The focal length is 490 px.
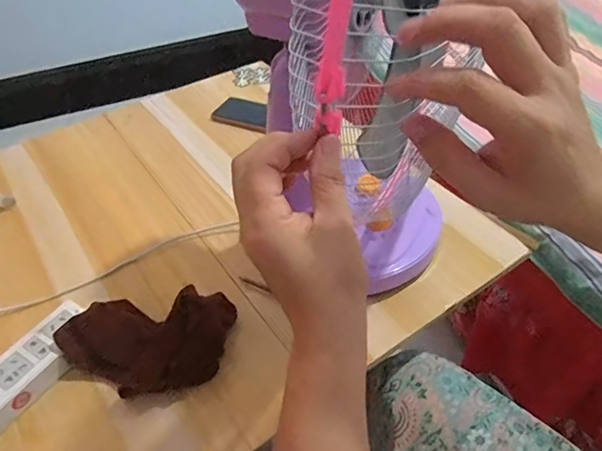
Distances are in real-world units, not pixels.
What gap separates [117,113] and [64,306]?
468mm

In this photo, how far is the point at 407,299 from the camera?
604 mm

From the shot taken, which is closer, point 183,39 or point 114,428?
point 114,428

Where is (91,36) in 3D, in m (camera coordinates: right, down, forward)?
(-0.883, -0.797, 2.083)

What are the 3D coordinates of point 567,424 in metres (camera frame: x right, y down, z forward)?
(0.453, 0.340, 0.821)

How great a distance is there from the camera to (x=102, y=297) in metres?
0.62

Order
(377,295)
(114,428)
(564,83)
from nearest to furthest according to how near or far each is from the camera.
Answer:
(564,83) → (114,428) → (377,295)

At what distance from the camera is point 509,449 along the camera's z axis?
0.51 m

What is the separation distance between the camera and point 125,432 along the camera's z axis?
0.50m

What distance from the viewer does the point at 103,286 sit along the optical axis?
63.3 cm

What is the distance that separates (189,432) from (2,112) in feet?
6.67

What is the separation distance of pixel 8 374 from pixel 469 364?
0.82 m

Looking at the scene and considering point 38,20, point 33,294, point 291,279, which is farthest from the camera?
point 38,20

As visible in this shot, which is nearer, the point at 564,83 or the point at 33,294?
the point at 564,83

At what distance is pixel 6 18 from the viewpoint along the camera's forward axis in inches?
75.38

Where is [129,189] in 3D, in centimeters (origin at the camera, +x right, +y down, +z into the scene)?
(-26.5, -5.6, 76.6)

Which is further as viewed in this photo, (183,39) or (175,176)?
(183,39)

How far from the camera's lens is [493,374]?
0.96 metres

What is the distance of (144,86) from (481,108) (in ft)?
7.50

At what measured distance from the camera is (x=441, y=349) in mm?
1093

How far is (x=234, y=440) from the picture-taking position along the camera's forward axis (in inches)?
19.33

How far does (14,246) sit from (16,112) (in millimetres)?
1677

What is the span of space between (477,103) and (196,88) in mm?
856
